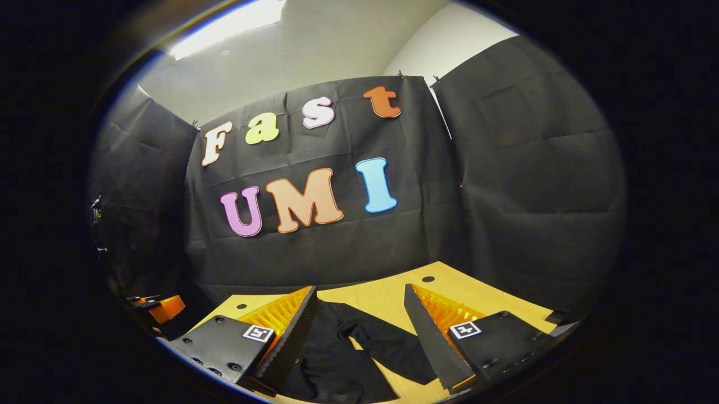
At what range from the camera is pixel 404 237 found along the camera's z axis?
34.12 inches

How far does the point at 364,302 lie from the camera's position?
2.001 ft

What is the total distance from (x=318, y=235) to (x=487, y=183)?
35.56 inches

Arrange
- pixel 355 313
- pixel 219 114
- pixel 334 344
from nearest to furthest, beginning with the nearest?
1. pixel 334 344
2. pixel 355 313
3. pixel 219 114

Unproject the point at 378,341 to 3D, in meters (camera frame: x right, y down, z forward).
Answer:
(0.060, 0.355, 0.370)

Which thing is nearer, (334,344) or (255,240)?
(334,344)

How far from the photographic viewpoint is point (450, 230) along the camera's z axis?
0.868 m

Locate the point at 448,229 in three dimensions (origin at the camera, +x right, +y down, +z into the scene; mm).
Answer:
(480, 58, 867)

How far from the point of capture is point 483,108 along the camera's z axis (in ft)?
1.947

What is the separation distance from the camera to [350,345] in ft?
1.207

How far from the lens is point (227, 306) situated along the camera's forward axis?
58.7 centimetres

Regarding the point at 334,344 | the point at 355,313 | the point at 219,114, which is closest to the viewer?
the point at 334,344

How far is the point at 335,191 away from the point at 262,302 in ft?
2.236

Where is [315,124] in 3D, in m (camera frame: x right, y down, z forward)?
(-0.211, -0.585, 0.862)

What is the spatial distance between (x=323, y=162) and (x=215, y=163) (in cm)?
71.4

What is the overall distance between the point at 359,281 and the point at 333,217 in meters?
0.385

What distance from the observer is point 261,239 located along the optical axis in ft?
2.867

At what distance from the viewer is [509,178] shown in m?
0.617

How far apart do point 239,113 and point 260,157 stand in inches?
19.14

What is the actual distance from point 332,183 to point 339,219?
203 mm

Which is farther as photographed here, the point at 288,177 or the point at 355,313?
the point at 288,177

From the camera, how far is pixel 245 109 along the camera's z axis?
845mm

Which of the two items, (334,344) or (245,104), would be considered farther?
(245,104)
